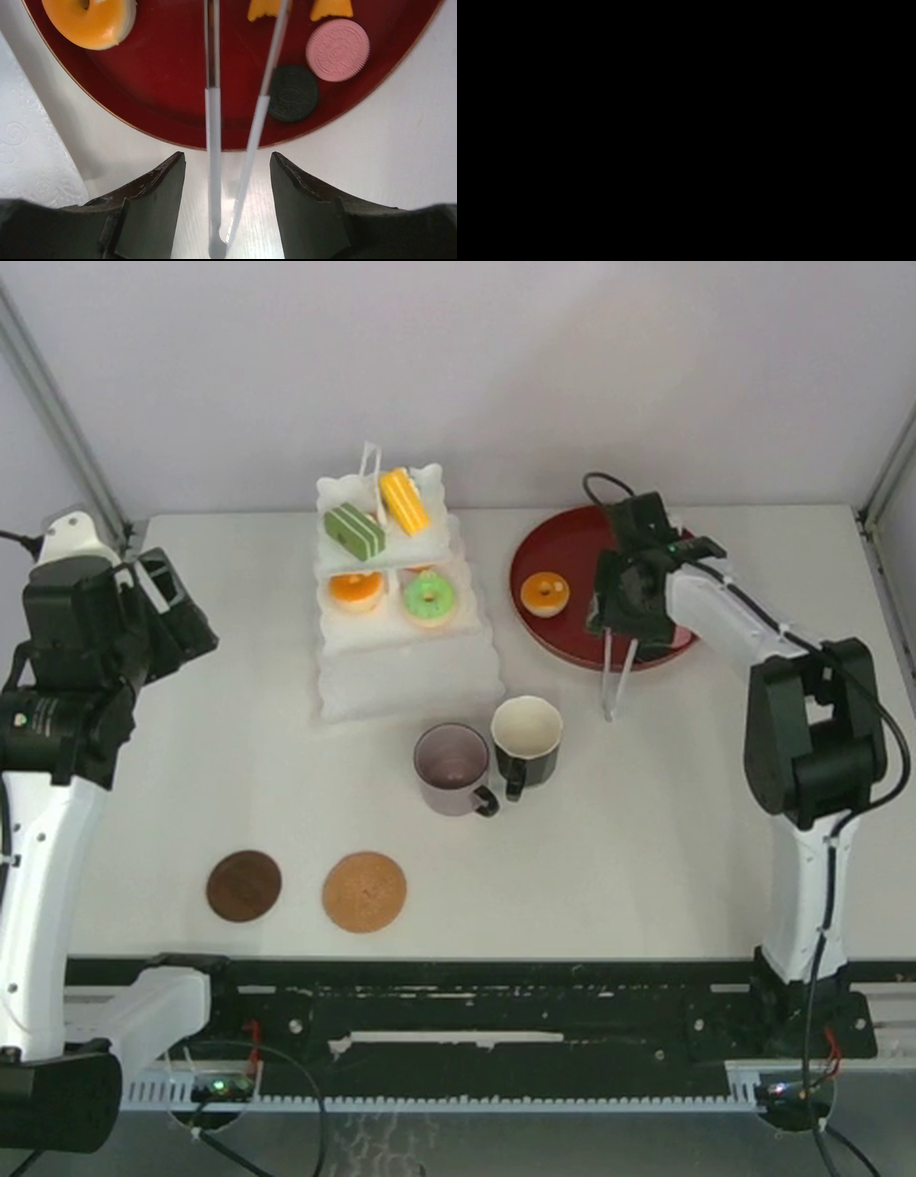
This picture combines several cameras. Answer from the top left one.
Prompt: Okay, the dark red tray at (162, 107) versus the black biscuit at (292, 93): which one's closer to the camera?
1. the black biscuit
2. the dark red tray
Response: 1. the black biscuit

Prompt: How wide should I open the fingers to get around the black biscuit at (292, 93)?
1. 0.078 m
2. 0.038 m
3. 0.160 m
Response: 2. 0.038 m

